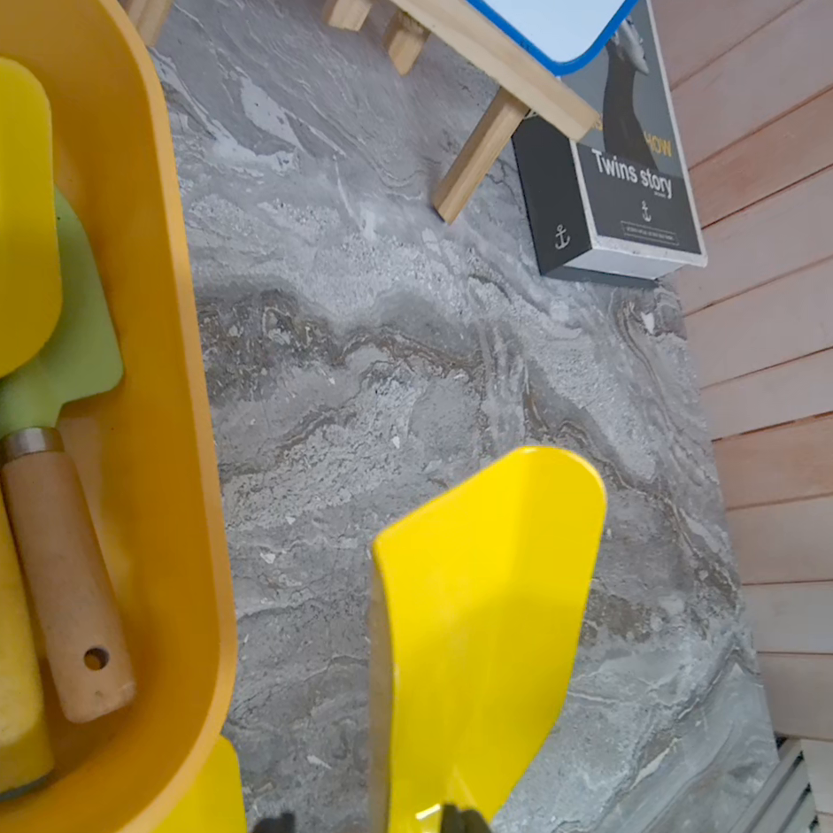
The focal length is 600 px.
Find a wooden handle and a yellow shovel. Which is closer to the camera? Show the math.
Wooden handle: pixel (91, 667), depth ≈ 18.2 cm
Yellow shovel: pixel (481, 567), depth ≈ 11.6 cm
Comparison: 11.6 < 18.2
Closer: yellow shovel
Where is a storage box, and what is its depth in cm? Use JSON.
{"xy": [610, 206], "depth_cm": 39.7}
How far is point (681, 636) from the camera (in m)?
0.462
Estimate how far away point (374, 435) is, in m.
0.302
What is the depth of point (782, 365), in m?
0.538
